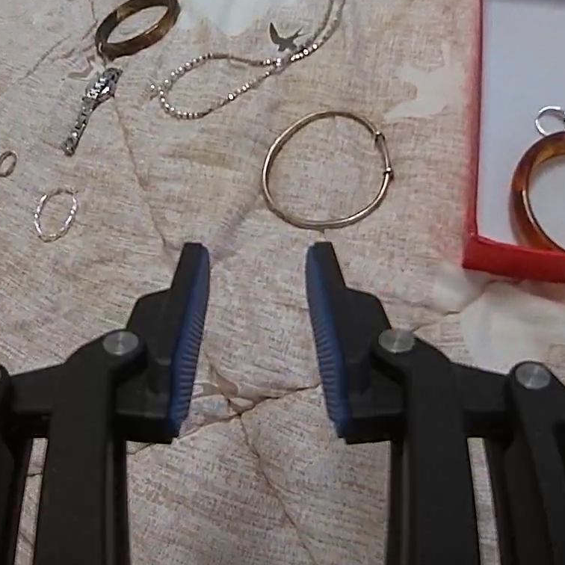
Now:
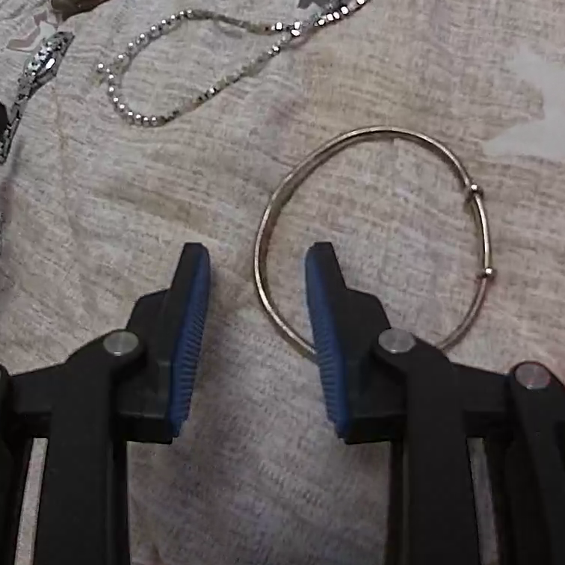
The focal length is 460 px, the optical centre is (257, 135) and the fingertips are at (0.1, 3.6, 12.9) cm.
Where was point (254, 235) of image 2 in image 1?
[261, 170]
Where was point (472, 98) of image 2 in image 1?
[377, 92]
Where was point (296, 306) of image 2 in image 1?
[287, 203]
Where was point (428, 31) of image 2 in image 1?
[352, 59]
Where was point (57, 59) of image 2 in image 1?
[112, 85]
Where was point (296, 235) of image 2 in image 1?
[284, 166]
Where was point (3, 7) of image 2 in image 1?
[55, 50]
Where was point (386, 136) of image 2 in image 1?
[331, 115]
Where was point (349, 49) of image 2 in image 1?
[309, 72]
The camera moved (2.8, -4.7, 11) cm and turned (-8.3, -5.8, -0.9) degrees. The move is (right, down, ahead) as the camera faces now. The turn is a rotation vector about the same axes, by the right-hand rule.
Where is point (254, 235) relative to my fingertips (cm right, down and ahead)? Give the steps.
Same point in image 1: (261, 170)
Lens distortion: small
Corrected for the turn = (261, 170) rotated by (8.3, 5.8, 0.9) degrees = (308, 104)
Parallax in y = 104 − 235 = -131 px
Pixels from centre = 104 − 135 = -31 px
Depth = (focal length × move down − pixels from centre × move ahead) / parallax = (460 × (-4.7) − (-31) × 11) / (-131) = (-2162 − (-341)) / (-131) = -1821 / (-131) = 13.9 cm
Right of the camera = (x − centre x) × depth / focal length = (254 − 257) × 13.9 / 460 = -0.1 cm
Down from the camera = (y − centre y) × depth / focal length = (235 − 135) × 13.9 / 460 = 3.0 cm
Offset = (right, down, depth) − fingertips = (-0.1, 3.0, 13.9) − (0.1, 3.6, 12.9) = (-0.2, -0.6, 1.0) cm
Is that point where the fingertips would close? maybe
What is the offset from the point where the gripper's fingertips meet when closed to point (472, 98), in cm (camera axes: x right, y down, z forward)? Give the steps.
Same point in image 1: (377, 92)
Lens distortion: large, but it mostly cancels out here
Corrected for the turn = (377, 92) rotated by (8.3, 5.8, 0.9) degrees = (433, 23)
Parallax in y = 23 − 98 = -75 px
Pixels from centre = 23 − 135 = -112 px
Depth = (focal length × move down − pixels from centre × move ahead) / parallax = (460 × (-4.7) − (-112) × 11) / (-75) = (-2162 − (-1232)) / (-75) = -930 / (-75) = 12.4 cm
Right of the camera ≈ 6.3 cm
Down from the camera ≈ -1.1 cm
Offset = (right, down, depth) − fingertips = (6.3, -1.1, 12.4) − (0.1, 3.6, 12.9) = (6.2, -4.7, -0.5) cm
Is that point where the fingertips would close? no
